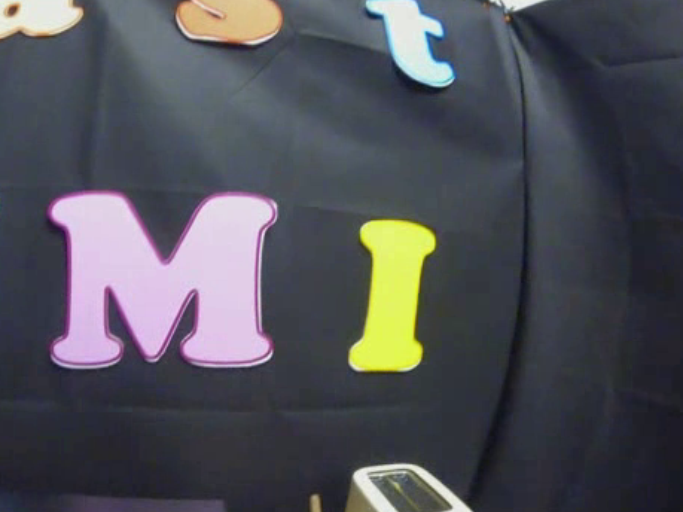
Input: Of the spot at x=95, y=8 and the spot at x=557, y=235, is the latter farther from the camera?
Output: yes
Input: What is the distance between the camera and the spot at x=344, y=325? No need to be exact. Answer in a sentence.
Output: The spot at x=344, y=325 is at a depth of 81cm.
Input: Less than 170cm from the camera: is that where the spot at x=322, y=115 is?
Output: yes
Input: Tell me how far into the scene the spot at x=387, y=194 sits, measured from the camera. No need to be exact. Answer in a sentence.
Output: Along the camera's viewing axis, the spot at x=387, y=194 is 85cm out.
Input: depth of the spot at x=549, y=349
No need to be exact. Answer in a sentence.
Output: The distance from the camera to the spot at x=549, y=349 is 90cm.
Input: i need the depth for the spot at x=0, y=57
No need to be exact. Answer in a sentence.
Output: The spot at x=0, y=57 has a depth from the camera of 59cm.
